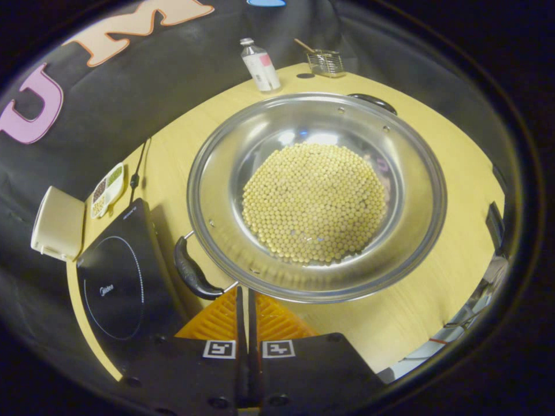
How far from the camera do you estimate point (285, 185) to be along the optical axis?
0.736 feet

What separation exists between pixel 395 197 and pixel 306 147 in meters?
0.135

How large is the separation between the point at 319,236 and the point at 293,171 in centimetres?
9.5

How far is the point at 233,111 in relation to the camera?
385mm

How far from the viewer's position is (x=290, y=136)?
0.236 metres

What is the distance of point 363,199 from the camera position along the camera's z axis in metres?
0.200

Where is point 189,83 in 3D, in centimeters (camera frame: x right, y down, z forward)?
(-22.6, -41.2, 37.0)

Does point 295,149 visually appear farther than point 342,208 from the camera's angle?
Yes

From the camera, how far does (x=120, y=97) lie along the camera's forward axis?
0.264 meters

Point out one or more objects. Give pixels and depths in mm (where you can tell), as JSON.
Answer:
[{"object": "bottle", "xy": [261, 66]}, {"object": "wide steel pot", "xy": [318, 144], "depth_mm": 232}, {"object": "cooktop", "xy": [121, 277], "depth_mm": 174}, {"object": "wooden table", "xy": [450, 242]}, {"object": "glass holder", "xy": [326, 62]}]

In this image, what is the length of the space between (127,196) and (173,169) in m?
0.148

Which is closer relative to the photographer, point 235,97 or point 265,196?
point 265,196

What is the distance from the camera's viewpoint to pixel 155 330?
133mm

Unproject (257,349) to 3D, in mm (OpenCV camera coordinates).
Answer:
(-5, 76, 63)

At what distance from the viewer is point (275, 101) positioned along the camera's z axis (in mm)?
209

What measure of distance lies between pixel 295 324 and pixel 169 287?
152mm

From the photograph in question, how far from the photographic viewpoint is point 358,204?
0.653 ft
